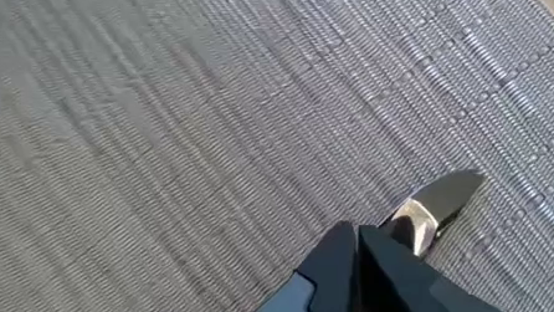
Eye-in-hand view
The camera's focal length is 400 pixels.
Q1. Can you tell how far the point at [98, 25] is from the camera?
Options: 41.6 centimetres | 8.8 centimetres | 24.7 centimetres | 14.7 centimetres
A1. 14.7 centimetres

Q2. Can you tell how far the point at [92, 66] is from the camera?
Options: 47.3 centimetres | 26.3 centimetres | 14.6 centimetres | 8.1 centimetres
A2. 14.6 centimetres

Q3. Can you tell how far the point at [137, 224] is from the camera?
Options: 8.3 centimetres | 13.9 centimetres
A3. 13.9 centimetres

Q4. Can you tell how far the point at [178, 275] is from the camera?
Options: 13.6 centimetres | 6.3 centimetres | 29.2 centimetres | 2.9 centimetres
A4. 13.6 centimetres

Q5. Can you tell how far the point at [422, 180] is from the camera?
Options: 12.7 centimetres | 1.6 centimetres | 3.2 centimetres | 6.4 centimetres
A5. 12.7 centimetres

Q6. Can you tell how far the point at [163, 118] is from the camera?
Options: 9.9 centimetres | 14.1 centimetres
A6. 14.1 centimetres

